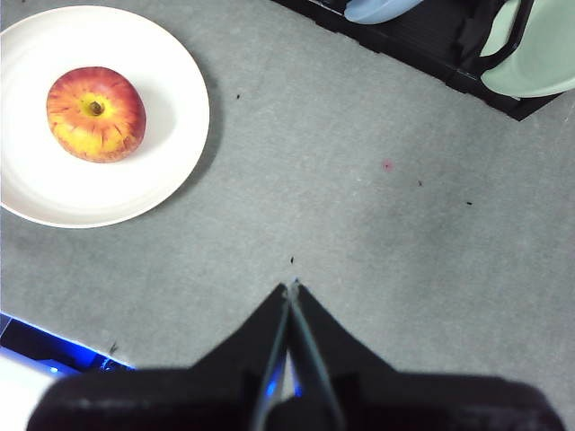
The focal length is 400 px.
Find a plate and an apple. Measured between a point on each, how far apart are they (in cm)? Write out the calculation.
Plate: pixel (57, 189), depth ≈ 34.7 cm
Apple: pixel (94, 108), depth ≈ 31.4 cm
Offset in the image plane ≈ 7.7 cm
Depth offset = 34.7 - 31.4 = 3.3 cm
Distance = √(offset in the image plane² + depth offset²) = √(7.7² + 3.3²) = 8.4 cm
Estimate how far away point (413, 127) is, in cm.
41.3
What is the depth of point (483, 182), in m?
0.412
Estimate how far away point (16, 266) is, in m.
0.332
